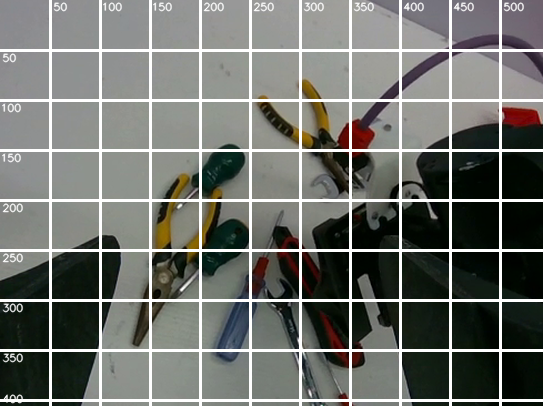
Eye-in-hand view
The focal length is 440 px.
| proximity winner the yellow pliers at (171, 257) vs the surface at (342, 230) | The surface at (342, 230). |
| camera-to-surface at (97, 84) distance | 435 millimetres. |
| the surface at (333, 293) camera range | 359 millimetres. |
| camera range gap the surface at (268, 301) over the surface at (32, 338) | 328 millimetres. |
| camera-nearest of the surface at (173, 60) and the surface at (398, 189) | The surface at (398, 189). |
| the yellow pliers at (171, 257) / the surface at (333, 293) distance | 148 millimetres. |
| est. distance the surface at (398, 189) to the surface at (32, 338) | 255 millimetres. |
